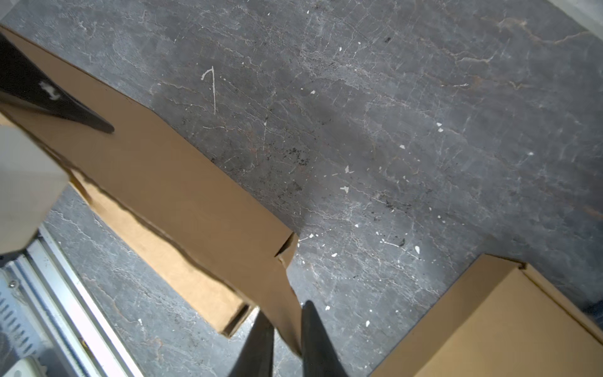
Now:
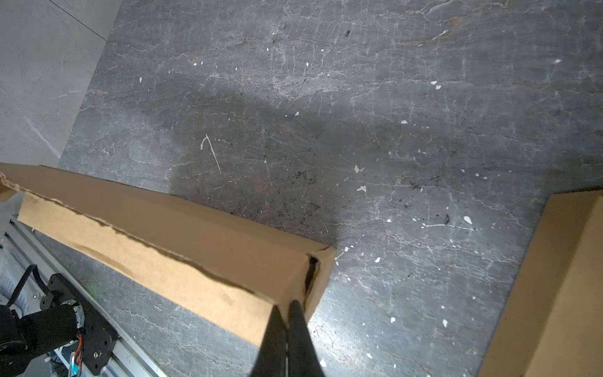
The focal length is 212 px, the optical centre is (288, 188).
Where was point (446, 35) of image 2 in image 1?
[464, 88]
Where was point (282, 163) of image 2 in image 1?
[281, 133]
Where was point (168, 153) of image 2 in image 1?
[162, 66]
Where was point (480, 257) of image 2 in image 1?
[414, 281]
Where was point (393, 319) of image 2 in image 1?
[327, 308]
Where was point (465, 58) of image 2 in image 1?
[470, 116]
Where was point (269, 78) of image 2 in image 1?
[298, 43]
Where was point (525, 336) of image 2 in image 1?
[423, 350]
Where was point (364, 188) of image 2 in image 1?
[346, 189]
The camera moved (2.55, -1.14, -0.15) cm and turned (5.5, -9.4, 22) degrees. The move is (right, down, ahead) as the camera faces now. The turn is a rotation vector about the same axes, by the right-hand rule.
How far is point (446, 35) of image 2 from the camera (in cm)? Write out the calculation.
In image 1: (464, 88)
Lens distortion: small, but non-square pixels can throw off triangulation
Estimated depth ~ 25.3 cm
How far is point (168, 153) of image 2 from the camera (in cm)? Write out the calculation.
In image 1: (162, 66)
Lens distortion: small, but non-square pixels can throw off triangulation
Estimated depth ~ 36.7 cm
